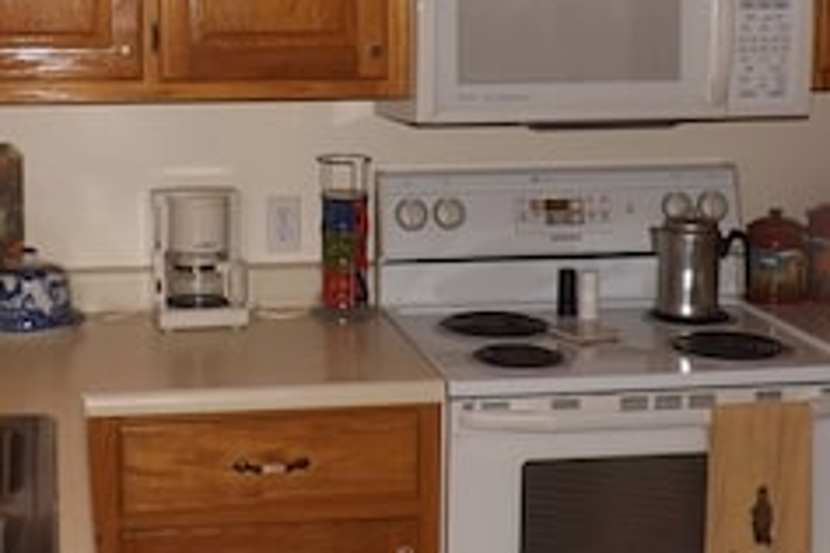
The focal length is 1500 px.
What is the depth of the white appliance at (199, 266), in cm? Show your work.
Endpoints: (194, 185), (202, 328)
Actual span ≈ 28.3 cm
Apparent span = sqrt((202 - 194)^2 + (328 - 185)^2) = 143 px
Distance = focal length * actual span / apparent span = 1500 * 28.3 / 143 = 296.9 cm
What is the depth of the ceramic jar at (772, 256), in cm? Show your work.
Endpoints: (776, 208), (776, 304)
Actual span ≈ 19.8 cm
Apparent span = 304 - 208 = 96 px
Distance = focal length * actual span / apparent span = 1500 * 19.8 / 96 = 309.4 cm
